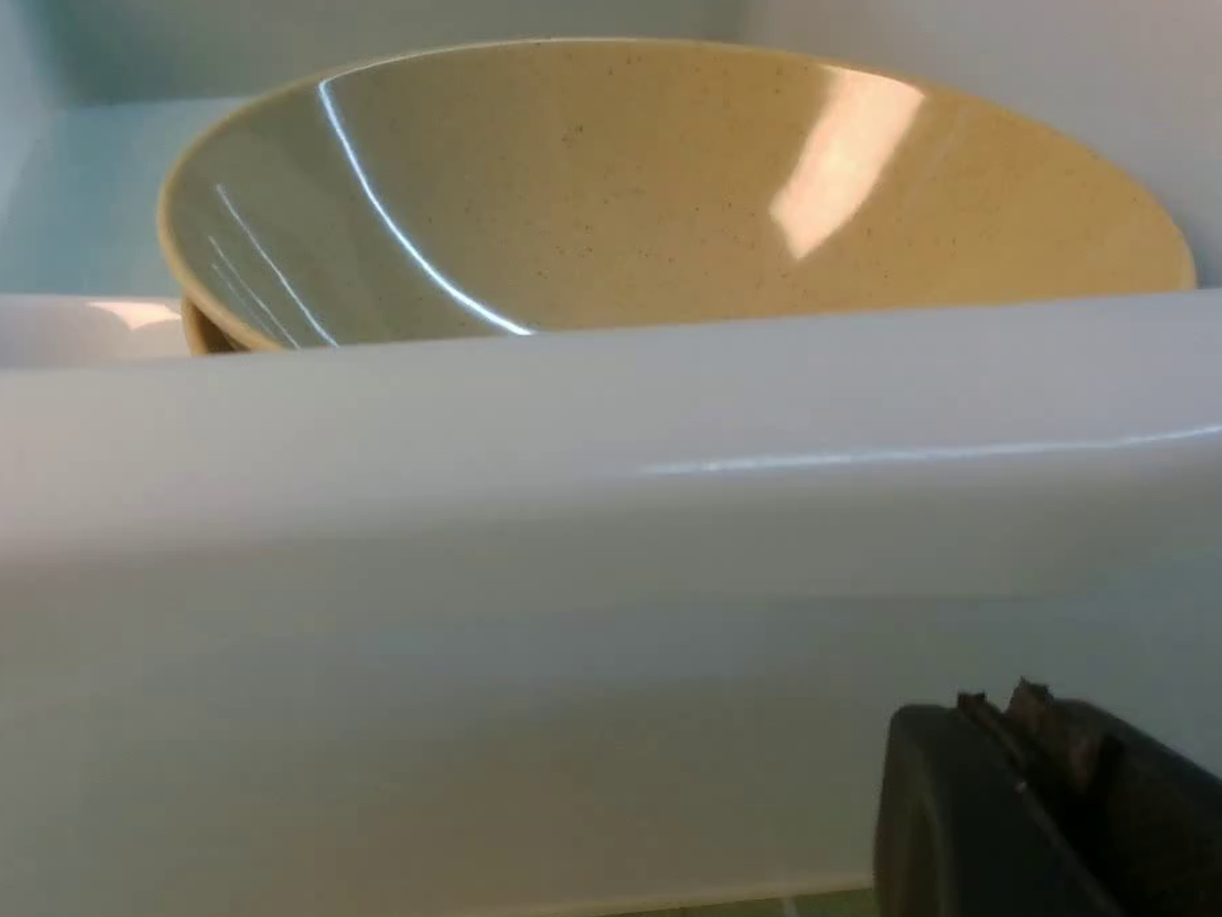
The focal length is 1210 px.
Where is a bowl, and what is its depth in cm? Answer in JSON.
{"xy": [550, 185], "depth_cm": 35.2}
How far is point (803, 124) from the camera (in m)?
0.355
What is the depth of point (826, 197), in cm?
34.7
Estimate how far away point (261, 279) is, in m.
0.289
